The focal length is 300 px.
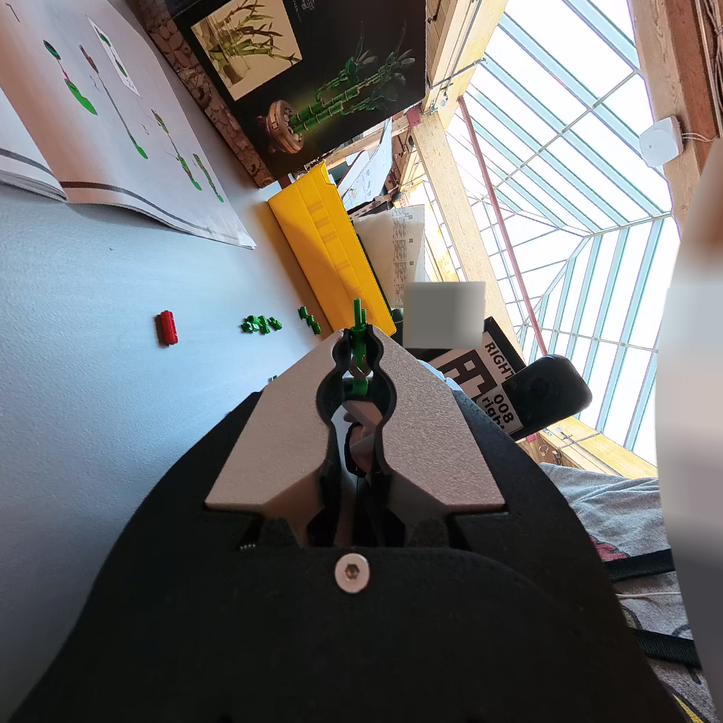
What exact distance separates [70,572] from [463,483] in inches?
3.58

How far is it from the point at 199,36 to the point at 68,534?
0.401 meters

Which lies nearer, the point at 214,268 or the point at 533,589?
the point at 533,589

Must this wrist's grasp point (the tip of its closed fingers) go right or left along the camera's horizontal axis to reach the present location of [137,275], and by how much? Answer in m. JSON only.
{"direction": "left", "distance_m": 0.094}

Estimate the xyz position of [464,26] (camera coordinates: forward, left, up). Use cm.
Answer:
(411.7, -140.3, 455.1)

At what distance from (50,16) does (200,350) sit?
0.512 feet

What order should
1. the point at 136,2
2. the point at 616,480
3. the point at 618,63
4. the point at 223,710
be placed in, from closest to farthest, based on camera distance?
the point at 223,710 → the point at 136,2 → the point at 616,480 → the point at 618,63

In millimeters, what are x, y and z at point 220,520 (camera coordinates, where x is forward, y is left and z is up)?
(62, 29, -32)

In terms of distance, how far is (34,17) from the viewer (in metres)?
0.118

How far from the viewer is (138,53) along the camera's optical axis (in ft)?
0.741

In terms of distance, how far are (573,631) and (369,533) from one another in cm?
23.3

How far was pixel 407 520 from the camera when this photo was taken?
75mm

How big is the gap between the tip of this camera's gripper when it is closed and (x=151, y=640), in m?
0.126

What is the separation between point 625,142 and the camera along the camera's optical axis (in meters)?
4.475

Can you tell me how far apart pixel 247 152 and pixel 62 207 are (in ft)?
1.147

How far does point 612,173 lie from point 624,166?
0.695 feet

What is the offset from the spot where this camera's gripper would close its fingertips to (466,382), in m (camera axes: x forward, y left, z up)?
(0.519, -0.233, -0.061)

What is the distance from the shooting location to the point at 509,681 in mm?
40

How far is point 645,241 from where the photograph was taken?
4797mm

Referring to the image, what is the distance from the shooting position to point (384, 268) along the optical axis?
2.769ft

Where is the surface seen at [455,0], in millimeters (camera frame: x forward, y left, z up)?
(3673, -1133, 4375)

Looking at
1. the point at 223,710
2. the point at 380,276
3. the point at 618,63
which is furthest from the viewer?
the point at 618,63

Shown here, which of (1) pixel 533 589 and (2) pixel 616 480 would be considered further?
(2) pixel 616 480

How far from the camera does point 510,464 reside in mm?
72

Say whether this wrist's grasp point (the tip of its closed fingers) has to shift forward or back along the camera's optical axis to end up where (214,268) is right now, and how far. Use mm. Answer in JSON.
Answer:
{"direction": "forward", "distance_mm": 48}

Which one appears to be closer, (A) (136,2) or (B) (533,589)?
(B) (533,589)

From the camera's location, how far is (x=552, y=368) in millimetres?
221
